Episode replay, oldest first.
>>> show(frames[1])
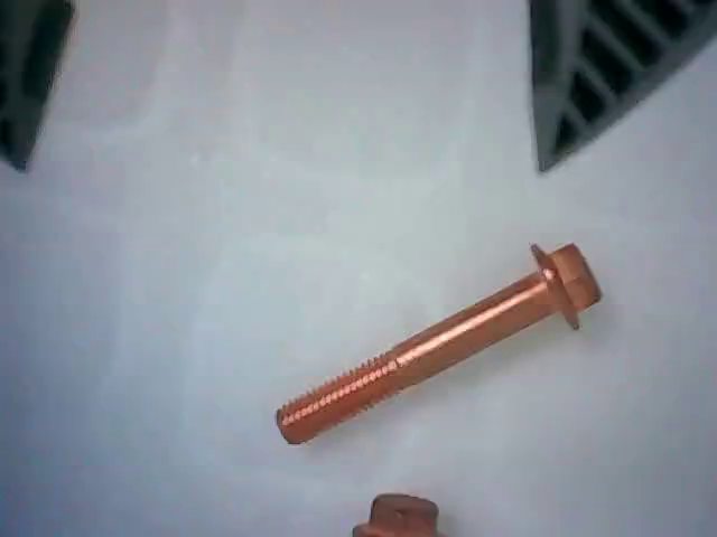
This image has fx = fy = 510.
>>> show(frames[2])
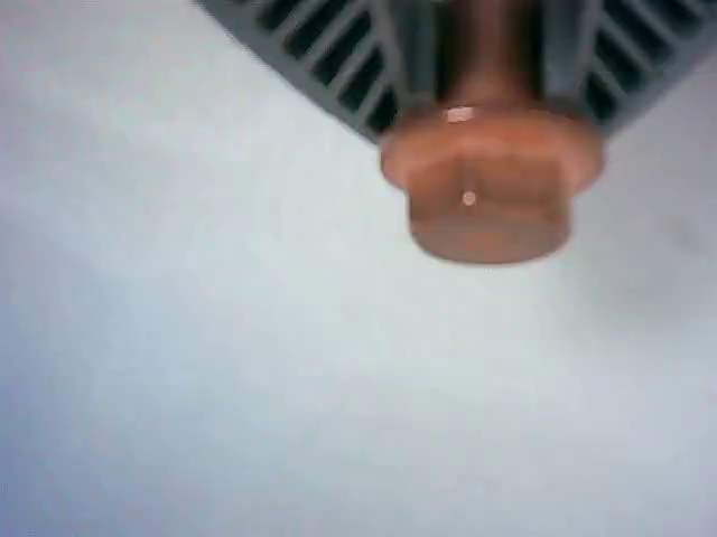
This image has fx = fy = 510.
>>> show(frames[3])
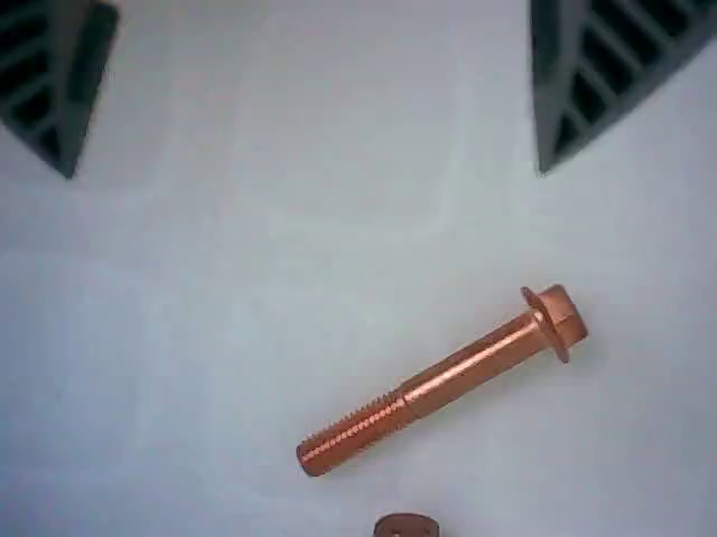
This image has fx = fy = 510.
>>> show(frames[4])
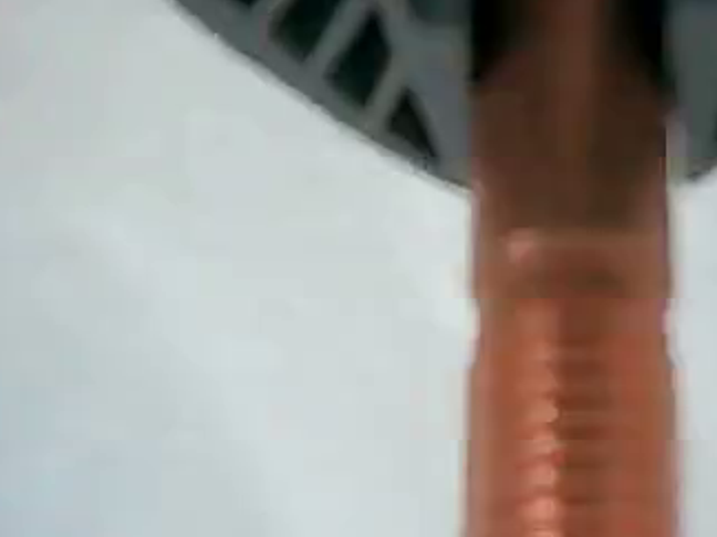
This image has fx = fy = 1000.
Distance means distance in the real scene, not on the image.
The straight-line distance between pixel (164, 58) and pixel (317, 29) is 0.064 m.
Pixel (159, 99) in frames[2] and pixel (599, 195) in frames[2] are 0.123 m apart.
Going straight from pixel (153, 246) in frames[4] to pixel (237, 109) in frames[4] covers 0.024 m.
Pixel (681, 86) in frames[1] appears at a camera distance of 0.236 m.
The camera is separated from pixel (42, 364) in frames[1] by 0.248 m.
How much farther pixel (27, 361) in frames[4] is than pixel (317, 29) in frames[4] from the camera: 0.075 m.
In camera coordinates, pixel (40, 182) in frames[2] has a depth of 0.136 m.
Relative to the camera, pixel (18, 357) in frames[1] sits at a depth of 0.247 m.
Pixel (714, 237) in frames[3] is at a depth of 0.259 m.
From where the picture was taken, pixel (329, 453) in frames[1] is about 0.256 m away.
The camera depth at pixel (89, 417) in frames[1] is 0.251 m.
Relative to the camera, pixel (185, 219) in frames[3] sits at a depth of 0.261 m.
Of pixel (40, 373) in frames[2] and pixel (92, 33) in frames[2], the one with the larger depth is pixel (40, 373) in frames[2].
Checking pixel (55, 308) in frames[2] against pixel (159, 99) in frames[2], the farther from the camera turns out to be pixel (55, 308) in frames[2].
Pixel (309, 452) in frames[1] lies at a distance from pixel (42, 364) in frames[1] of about 0.137 m.
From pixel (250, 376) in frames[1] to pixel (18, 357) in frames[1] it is 0.112 m.
